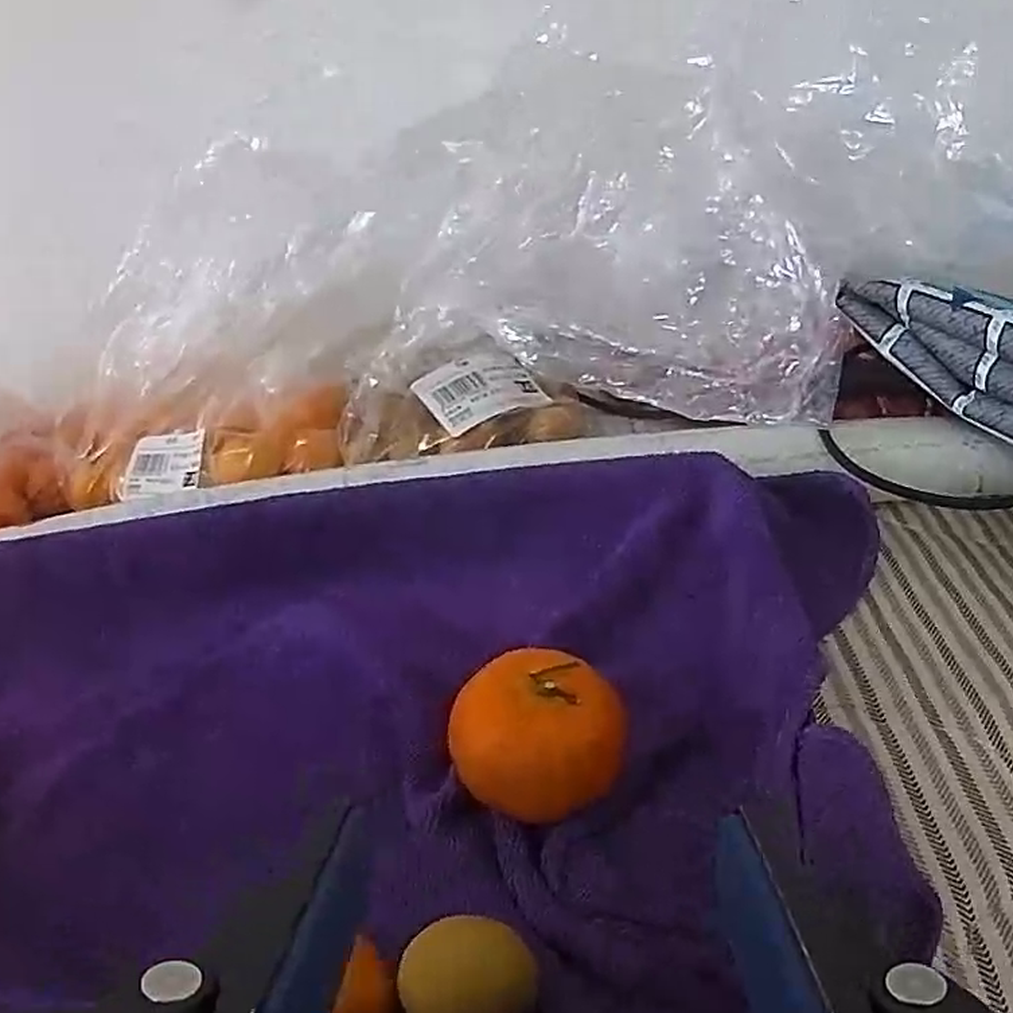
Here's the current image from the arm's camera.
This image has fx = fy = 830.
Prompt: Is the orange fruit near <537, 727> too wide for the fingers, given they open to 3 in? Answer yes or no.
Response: no

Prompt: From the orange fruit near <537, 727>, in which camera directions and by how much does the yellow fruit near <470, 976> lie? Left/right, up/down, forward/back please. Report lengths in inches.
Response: 0.5 in left, then 1.7 in down, then 1.5 in back

